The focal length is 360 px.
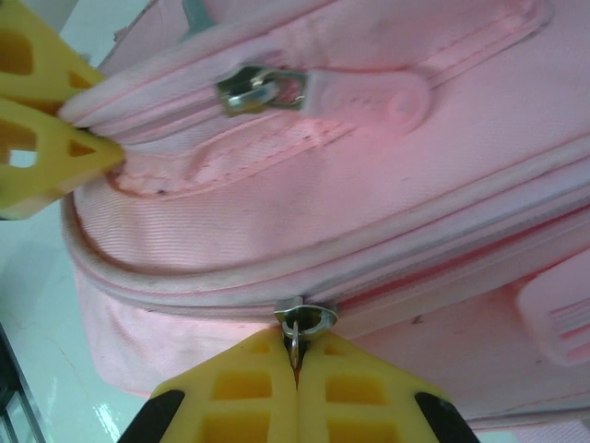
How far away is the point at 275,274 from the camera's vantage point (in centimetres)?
8.4

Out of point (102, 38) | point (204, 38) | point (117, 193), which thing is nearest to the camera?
point (204, 38)

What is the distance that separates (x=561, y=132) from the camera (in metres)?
0.071

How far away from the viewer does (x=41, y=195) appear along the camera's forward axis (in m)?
0.090

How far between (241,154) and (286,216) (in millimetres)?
20

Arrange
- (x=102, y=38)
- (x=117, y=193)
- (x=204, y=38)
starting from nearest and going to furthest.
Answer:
(x=204, y=38)
(x=117, y=193)
(x=102, y=38)

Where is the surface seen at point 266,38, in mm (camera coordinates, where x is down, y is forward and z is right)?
(-38, 75, -5)

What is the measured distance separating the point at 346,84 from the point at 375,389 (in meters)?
0.063

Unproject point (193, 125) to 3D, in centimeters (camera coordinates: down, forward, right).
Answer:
(-2.3, 8.7, -2.4)

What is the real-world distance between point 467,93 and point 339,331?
64 millimetres

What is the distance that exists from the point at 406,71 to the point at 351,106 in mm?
14

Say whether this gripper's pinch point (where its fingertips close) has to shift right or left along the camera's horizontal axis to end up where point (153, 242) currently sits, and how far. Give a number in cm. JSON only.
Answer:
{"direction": "left", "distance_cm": 4.0}

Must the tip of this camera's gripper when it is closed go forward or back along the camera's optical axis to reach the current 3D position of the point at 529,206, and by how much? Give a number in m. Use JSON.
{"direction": "back", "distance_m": 0.022}

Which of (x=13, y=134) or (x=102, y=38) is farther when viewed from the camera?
(x=102, y=38)

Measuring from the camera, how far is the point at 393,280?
0.085 m

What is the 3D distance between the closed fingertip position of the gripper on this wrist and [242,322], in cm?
1.6

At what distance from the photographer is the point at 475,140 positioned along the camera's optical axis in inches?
3.00

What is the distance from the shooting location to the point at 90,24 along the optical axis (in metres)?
0.499

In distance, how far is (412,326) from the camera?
0.094 meters

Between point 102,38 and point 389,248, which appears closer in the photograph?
point 389,248

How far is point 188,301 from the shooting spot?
0.093 metres

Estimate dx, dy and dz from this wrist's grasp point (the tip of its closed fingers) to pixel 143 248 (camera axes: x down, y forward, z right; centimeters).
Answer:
(-2.6, 0.7, -4.3)

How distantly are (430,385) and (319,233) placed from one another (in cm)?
3.8

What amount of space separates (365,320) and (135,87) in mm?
78

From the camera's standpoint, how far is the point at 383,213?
0.080 meters

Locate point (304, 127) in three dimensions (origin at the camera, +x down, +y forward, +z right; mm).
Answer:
(-23, 88, 3)
